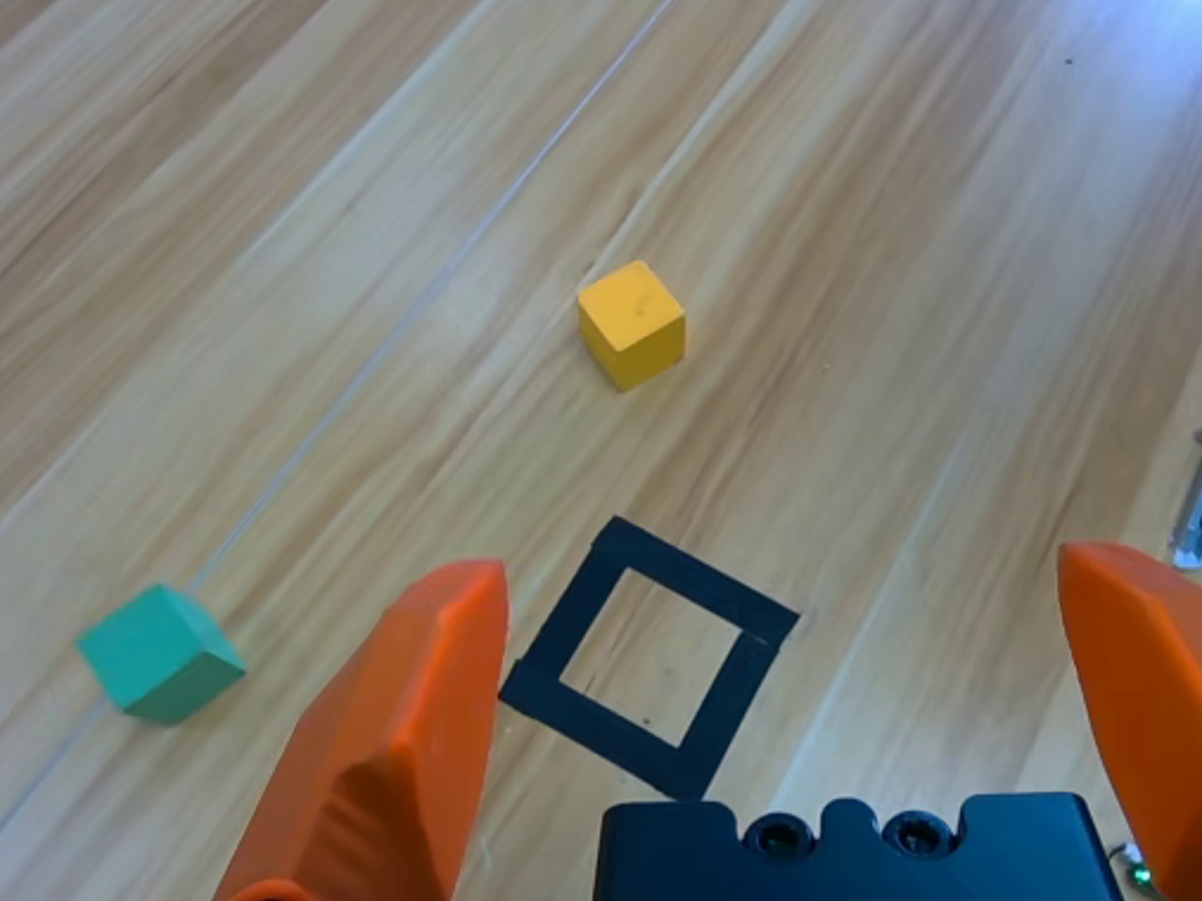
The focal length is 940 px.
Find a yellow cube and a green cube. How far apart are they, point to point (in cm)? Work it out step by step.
Yellow cube: at (631, 323), depth: about 44.9 cm
Green cube: at (157, 655), depth: about 38.4 cm
Offset across the image: about 24.4 cm
Depth offset = 44.9 - 38.4 = 6.5 cm
Straight-line distance = sqrt(offset across the image^2 + depth offset^2) = sqrt(24.4^2 + 6.5^2) = 25.3 cm
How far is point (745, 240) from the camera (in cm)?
51.6
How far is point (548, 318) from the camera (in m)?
0.495
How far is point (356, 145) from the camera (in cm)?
53.4
